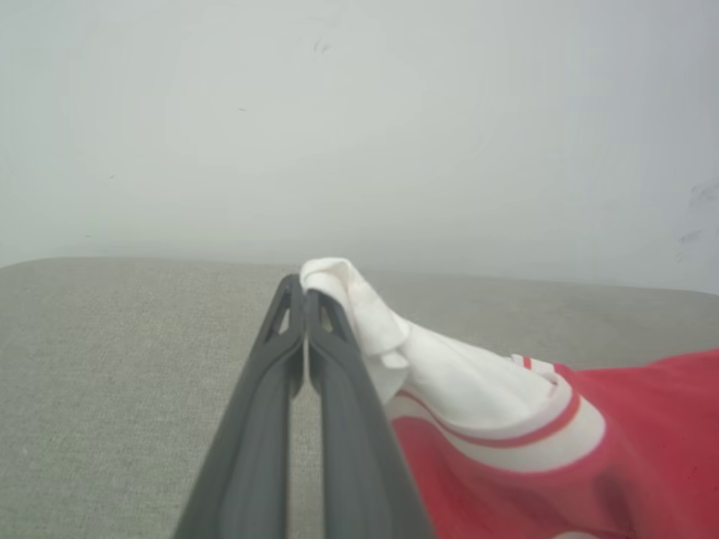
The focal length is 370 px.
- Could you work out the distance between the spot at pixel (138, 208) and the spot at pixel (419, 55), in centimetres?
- 50.4 cm.
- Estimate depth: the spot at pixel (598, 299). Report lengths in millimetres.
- 509 mm.
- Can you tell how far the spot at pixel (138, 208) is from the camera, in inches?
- 22.9 in.
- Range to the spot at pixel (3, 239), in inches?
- 22.9 in.
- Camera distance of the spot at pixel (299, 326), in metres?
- 0.081 m.
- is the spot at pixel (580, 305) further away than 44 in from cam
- No.
